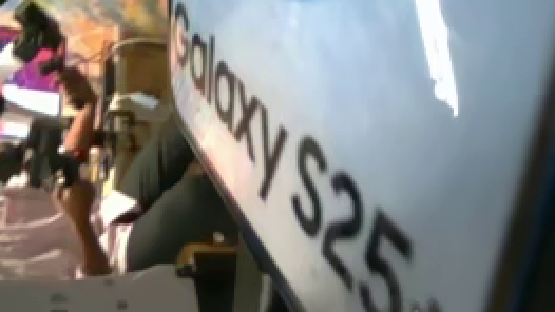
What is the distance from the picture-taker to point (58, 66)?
209.4cm

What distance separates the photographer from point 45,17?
192.6cm

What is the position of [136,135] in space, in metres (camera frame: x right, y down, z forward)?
(-0.445, -0.064, 2.147)

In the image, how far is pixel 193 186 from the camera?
5.291 ft

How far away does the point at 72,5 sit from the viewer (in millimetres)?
2516

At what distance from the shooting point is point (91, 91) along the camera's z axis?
7.392ft

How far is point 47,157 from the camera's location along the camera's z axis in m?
1.425

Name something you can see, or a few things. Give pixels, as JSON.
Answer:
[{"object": "phone screen", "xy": [439, 32]}]

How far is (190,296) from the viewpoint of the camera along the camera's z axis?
1.118ft

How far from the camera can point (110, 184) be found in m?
2.115
